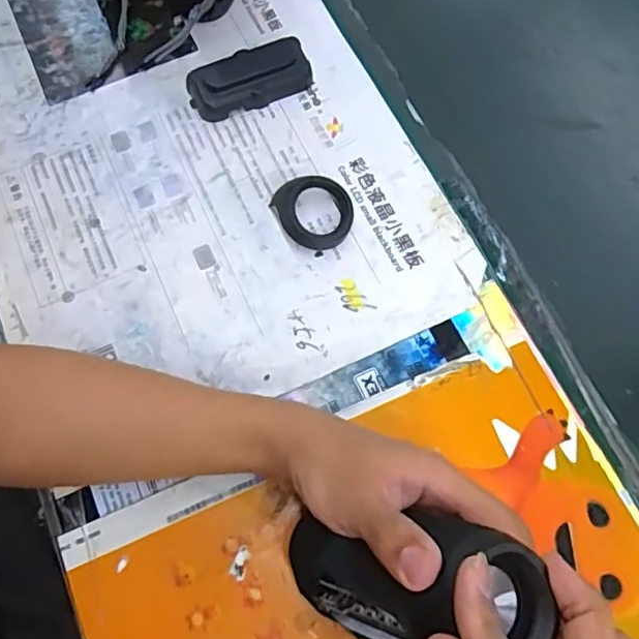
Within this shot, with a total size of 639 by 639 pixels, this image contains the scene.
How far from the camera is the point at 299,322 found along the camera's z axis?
45.4cm

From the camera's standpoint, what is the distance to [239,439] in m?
0.36

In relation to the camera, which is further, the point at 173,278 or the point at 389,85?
the point at 389,85

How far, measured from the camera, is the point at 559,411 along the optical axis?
1.475ft

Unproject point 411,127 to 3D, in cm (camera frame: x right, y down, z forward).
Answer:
(7.6, -16.7, 50.7)

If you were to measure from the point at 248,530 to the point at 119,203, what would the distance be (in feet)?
0.92

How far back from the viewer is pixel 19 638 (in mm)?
449

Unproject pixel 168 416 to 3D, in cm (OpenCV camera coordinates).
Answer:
(-9.7, 6.0, 36.5)

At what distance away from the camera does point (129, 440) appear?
36.3 cm

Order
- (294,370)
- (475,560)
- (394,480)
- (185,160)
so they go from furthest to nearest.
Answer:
(185,160), (294,370), (394,480), (475,560)

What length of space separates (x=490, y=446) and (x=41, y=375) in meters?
0.31

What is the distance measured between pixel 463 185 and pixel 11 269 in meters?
0.38

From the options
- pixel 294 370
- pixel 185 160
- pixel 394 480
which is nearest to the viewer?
pixel 394 480

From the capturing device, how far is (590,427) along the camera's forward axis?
45.2 centimetres

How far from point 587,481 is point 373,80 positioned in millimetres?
361

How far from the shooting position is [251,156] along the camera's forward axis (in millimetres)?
495

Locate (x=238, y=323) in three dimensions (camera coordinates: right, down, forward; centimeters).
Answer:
(-6.5, 0.1, 45.3)

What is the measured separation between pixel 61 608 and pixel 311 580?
24.4 cm

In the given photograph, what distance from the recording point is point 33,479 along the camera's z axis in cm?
37.2

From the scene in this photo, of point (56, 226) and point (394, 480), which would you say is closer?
point (394, 480)

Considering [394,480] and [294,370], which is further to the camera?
[294,370]

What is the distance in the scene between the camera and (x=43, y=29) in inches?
20.52

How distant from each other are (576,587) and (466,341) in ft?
0.68
